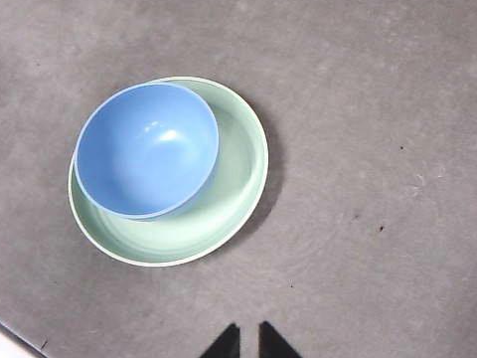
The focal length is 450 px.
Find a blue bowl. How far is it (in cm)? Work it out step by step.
Location: (145, 154)
Opposite edges: (94, 202), (199, 98)
Span in pixels = √((199 - 94)² + (202 - 98)²) = 148 px
Actual span ≈ 13.9 cm
Distance from the camera = focal length × actual span / span in pixels = 450 × 13.9 / 148 = 42.3 cm
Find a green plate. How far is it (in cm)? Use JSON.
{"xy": [178, 237], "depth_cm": 42.6}
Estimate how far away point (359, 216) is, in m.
0.41
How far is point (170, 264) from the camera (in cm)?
40.1
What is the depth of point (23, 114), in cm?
51.8
